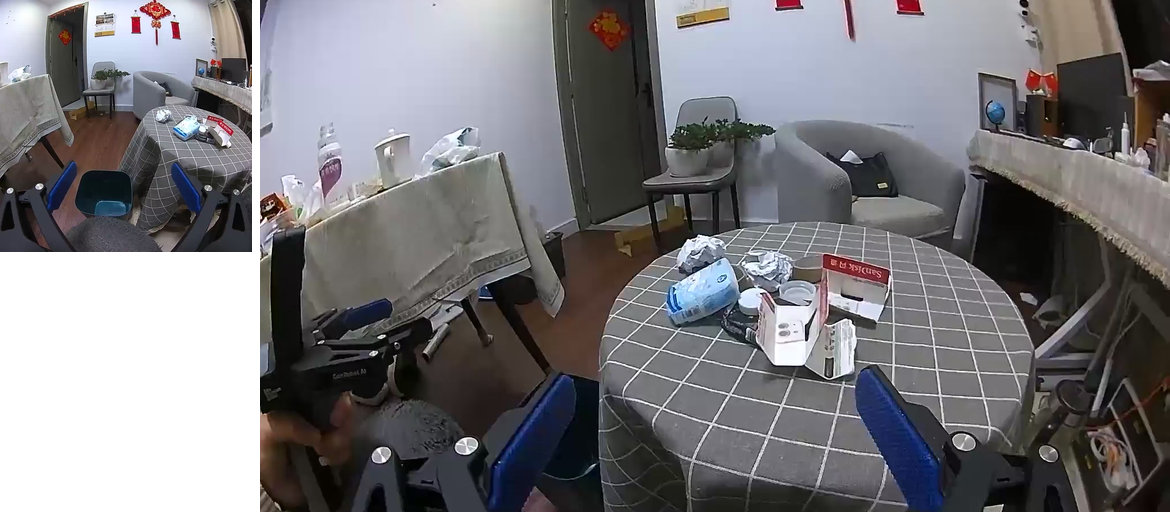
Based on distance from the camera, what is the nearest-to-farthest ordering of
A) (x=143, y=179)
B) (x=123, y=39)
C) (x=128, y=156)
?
1. (x=143, y=179)
2. (x=128, y=156)
3. (x=123, y=39)

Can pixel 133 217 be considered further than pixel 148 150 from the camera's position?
Yes

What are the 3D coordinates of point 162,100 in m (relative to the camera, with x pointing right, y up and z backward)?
(0.352, 0.239, -1.087)

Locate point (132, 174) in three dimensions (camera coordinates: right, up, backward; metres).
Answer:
(0.027, -0.211, -0.488)

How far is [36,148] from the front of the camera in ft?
3.408

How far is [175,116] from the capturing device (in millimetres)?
474

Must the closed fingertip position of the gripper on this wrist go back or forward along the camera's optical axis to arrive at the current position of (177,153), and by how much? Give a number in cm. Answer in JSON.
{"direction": "forward", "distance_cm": 13.5}

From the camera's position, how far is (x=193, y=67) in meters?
1.535

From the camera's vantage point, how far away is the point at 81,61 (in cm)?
252.0

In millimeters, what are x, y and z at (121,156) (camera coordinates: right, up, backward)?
(-42, -263, -1010)

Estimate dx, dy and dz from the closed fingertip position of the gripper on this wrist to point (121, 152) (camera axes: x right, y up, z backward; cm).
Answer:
(-3.7, -20.3, -92.1)

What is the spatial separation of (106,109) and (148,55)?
3.682ft

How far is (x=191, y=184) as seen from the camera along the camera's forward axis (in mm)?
74

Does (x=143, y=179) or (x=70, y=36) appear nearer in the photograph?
(x=143, y=179)

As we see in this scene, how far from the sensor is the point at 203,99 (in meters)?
1.503

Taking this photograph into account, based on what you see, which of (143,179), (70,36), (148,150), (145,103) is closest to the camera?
(148,150)

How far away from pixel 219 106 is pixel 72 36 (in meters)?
3.295

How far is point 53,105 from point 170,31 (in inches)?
74.83

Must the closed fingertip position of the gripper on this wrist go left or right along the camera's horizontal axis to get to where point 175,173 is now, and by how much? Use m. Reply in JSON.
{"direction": "right", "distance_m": 0.051}

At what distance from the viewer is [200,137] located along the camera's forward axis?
1.007 feet

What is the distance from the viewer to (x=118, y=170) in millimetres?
571

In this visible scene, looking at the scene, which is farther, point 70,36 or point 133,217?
point 70,36

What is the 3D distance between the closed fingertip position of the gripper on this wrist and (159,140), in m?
0.210

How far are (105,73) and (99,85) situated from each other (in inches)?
7.23

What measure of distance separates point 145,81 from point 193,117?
0.913m

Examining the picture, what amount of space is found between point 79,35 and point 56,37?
70.8 cm

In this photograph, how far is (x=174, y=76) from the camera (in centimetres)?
165.4
